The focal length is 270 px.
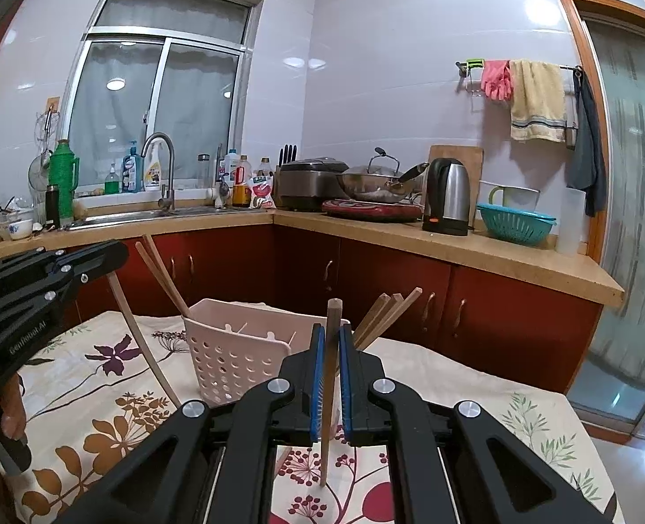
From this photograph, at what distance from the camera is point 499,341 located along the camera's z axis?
515 mm

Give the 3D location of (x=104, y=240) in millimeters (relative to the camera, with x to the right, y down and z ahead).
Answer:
(-654, -67, 624)

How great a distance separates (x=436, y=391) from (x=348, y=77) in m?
1.658

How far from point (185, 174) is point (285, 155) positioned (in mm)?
619

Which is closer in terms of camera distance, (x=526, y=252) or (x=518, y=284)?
(x=518, y=284)

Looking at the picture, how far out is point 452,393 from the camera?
36.7cm

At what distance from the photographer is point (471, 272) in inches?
21.59

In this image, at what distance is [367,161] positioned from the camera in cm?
138.5

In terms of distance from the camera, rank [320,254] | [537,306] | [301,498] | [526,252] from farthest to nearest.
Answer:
[320,254]
[526,252]
[537,306]
[301,498]

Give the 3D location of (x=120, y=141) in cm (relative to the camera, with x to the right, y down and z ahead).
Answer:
(-112.0, -66.3, 109.5)

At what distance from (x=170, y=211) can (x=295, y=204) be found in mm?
587

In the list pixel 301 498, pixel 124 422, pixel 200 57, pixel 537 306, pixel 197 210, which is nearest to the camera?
pixel 301 498

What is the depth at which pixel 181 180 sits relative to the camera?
1399 mm

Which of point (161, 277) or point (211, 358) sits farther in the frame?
point (211, 358)

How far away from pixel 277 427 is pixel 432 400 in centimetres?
37.7

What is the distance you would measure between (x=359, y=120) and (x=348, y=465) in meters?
1.531

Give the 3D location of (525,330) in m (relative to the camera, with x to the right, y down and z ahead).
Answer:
(0.445, 0.150, 0.464)

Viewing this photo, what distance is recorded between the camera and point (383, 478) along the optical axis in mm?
226

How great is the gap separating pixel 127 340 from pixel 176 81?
60.78 inches

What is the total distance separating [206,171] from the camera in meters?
1.414

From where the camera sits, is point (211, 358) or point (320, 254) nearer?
point (211, 358)

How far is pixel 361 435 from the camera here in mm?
62

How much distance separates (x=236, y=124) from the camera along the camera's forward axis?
1.494 m
